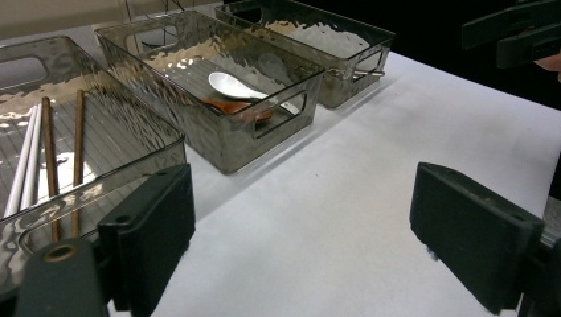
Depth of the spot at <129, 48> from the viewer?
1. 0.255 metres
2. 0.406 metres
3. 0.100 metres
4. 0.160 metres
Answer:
2
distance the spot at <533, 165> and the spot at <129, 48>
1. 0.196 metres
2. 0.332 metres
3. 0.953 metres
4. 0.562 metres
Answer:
4
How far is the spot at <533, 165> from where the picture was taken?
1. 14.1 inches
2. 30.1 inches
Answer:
1
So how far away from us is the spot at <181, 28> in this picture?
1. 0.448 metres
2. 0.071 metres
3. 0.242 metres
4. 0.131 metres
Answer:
1
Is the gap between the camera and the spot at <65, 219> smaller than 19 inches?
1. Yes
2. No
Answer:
1
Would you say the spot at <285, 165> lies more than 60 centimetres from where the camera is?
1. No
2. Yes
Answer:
1
